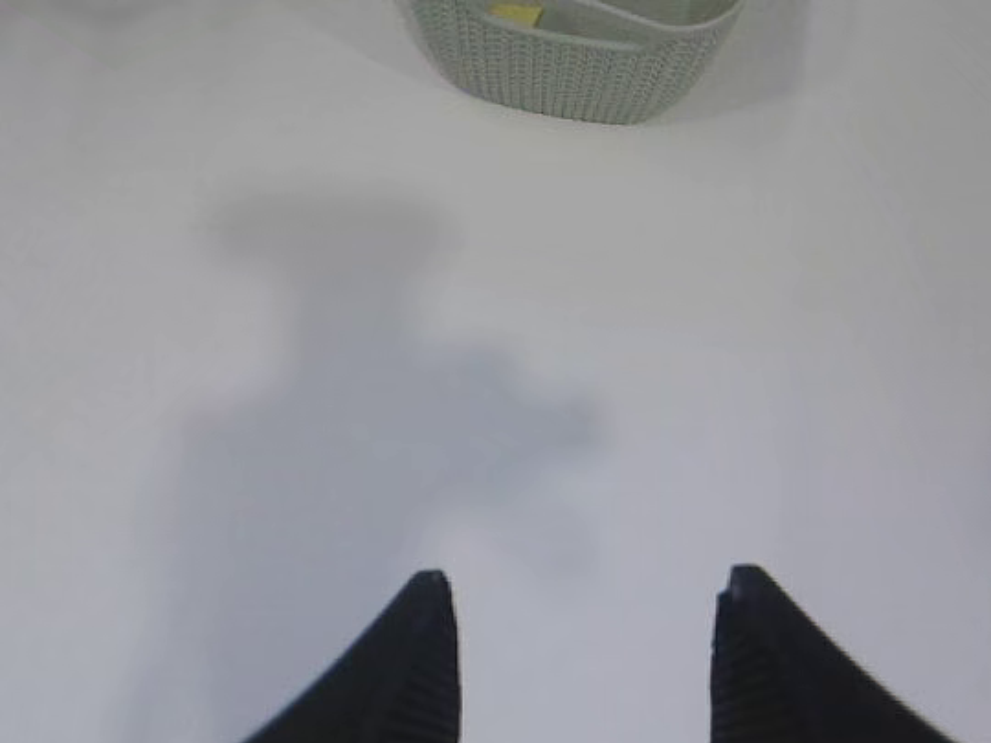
The distance from the fingertips to the basket near 613,63 is 12.3 inches.
